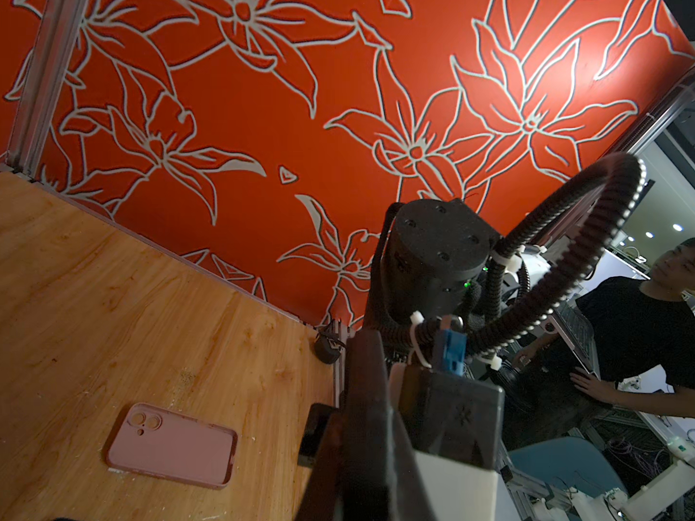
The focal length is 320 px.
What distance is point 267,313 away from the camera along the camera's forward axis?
0.74 metres

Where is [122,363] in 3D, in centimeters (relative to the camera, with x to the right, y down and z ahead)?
(-32.1, 13.6, 48.0)

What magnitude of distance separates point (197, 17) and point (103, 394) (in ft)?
1.91

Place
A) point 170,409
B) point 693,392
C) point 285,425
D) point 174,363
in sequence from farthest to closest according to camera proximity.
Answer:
point 693,392
point 285,425
point 174,363
point 170,409

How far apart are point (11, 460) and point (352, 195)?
24.13 inches

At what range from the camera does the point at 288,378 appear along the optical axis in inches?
25.30

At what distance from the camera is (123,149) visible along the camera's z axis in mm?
660

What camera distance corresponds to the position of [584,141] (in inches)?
26.92

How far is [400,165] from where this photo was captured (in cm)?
69.6

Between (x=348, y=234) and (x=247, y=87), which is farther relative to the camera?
(x=348, y=234)

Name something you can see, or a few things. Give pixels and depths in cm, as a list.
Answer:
- person (648,326): 125.8 cm
- dusty-pink phone case (172,447): 43.8 cm

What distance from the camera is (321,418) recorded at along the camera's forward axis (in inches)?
7.27

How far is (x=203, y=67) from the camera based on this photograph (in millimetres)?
599

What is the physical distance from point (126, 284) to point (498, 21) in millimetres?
802

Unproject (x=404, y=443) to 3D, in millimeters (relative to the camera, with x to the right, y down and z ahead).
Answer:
(14, 42, 81)

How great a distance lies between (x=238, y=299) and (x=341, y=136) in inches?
15.47

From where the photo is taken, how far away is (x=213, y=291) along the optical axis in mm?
687

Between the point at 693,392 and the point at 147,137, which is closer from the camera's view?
the point at 147,137
